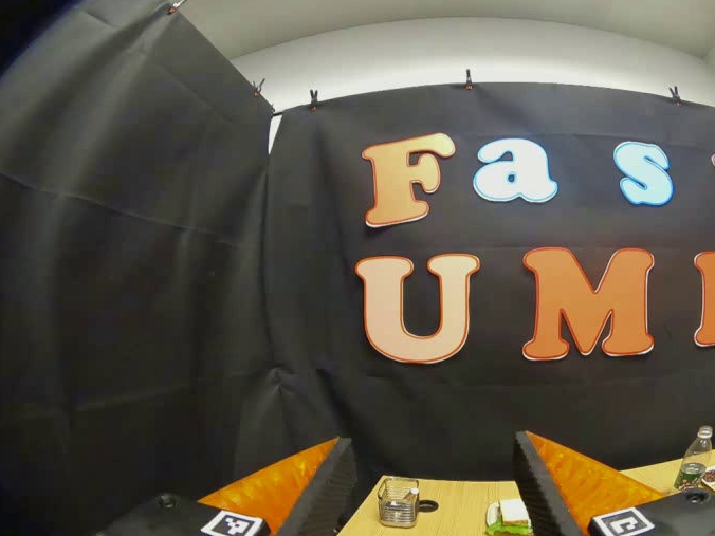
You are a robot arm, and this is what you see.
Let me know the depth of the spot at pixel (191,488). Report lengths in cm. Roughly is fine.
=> About 53 centimetres
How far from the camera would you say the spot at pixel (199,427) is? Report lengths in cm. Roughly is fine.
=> About 62 centimetres
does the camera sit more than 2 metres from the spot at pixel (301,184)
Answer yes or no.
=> No
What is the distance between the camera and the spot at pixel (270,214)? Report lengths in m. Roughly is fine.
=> About 1.01 metres
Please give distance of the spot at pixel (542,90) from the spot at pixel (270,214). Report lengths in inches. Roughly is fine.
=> About 37 inches
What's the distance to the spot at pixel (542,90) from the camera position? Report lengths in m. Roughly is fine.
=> About 0.80 metres
